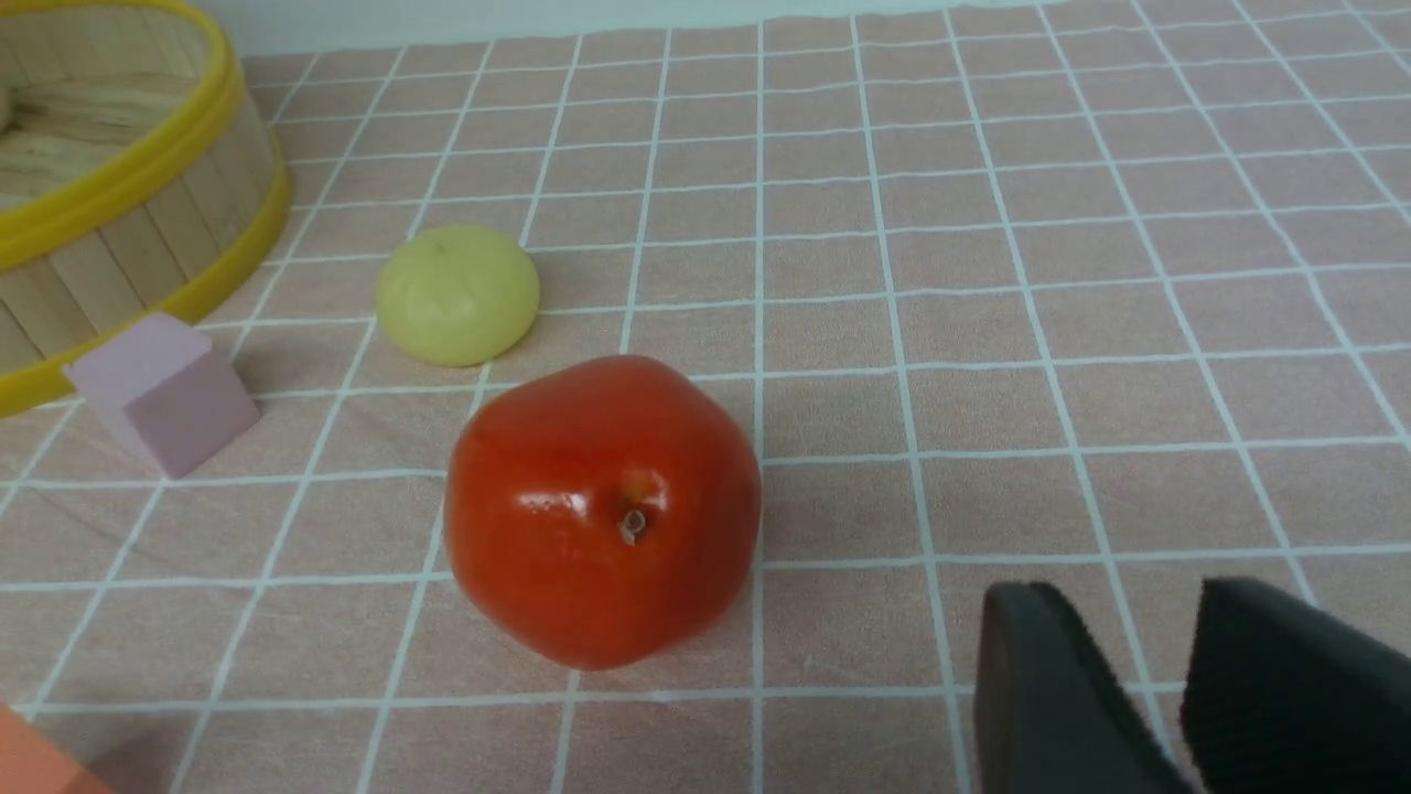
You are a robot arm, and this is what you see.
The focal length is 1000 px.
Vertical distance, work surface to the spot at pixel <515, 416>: 72 millimetres
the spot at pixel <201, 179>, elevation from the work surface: 44 millimetres
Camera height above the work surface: 235 millimetres
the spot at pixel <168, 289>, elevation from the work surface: 19 millimetres
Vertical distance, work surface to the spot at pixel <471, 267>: 35 millimetres
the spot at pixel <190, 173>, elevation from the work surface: 49 millimetres
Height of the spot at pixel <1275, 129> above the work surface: 0 millimetres
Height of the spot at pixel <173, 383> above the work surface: 34 millimetres
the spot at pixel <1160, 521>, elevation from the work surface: 0 millimetres
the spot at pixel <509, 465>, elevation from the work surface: 72 millimetres
